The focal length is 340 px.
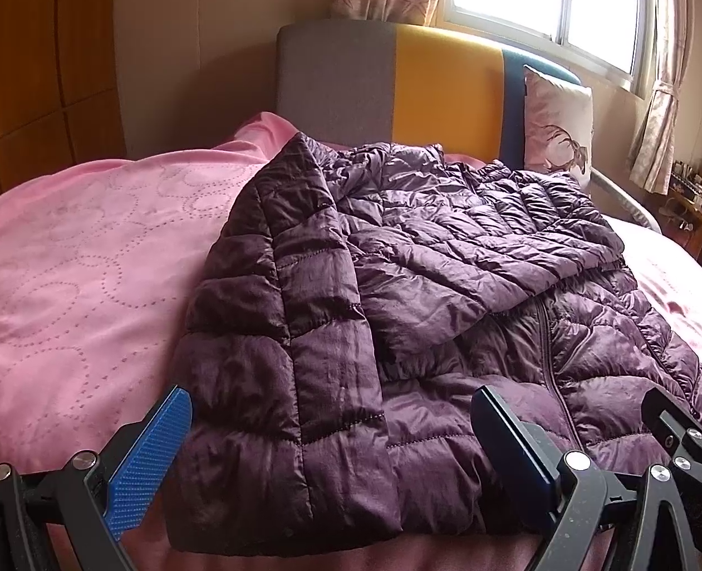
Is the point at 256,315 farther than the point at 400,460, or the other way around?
the point at 256,315

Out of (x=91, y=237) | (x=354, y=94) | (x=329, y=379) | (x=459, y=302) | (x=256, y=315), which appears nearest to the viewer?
(x=329, y=379)

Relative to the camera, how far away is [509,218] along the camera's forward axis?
0.403 metres

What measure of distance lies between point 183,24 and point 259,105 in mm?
572

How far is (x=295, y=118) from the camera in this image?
3.498 feet

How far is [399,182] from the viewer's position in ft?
1.552

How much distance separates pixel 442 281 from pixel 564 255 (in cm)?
18.4

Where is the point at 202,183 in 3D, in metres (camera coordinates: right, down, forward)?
(-0.230, -0.161, 0.488)

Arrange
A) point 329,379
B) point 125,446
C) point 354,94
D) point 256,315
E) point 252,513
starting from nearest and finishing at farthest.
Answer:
point 125,446, point 252,513, point 329,379, point 256,315, point 354,94

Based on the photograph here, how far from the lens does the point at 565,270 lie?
298 millimetres

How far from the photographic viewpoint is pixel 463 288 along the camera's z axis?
233 millimetres

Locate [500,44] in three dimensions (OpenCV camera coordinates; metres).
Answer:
(0.576, -0.912, 0.985)

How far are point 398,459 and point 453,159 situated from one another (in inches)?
42.79

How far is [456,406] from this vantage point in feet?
0.611

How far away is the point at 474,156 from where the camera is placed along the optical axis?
3.691ft

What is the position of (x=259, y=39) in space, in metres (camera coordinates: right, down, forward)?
(-0.366, -1.036, 1.145)

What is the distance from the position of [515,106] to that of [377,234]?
1.119 m

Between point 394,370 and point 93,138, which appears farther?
point 93,138

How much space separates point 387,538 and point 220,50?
1645 millimetres

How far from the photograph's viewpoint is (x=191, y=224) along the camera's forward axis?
0.388 metres

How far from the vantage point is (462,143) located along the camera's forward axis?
1105 mm

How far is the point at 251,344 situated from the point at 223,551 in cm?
10.8
